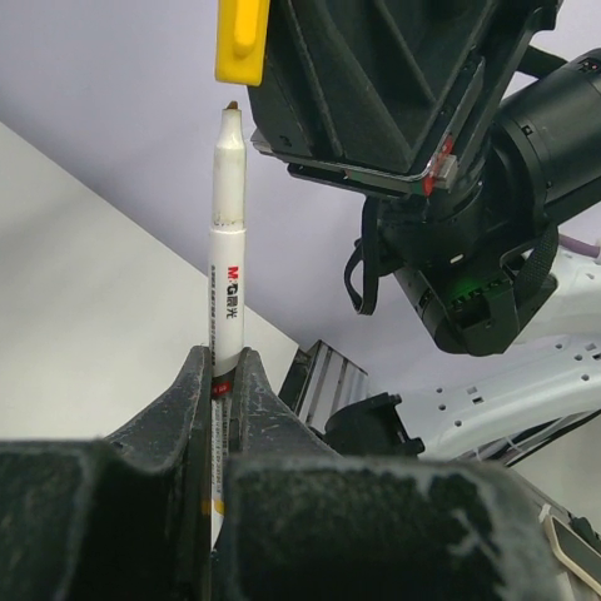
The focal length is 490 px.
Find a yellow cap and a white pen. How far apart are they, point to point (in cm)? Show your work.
Yellow cap: at (242, 18), depth ≈ 10.4 cm
White pen: at (228, 231), depth ≈ 12.6 cm
Gap across the image ≈ 4.2 cm
Depth gap = 12.6 - 10.4 = 2.2 cm
Total distance = √(gap across the image² + depth gap²) = √(4.2² + 2.2²) = 4.7 cm
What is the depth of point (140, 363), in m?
0.526
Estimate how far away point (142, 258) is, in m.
0.665
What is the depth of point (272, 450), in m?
0.083
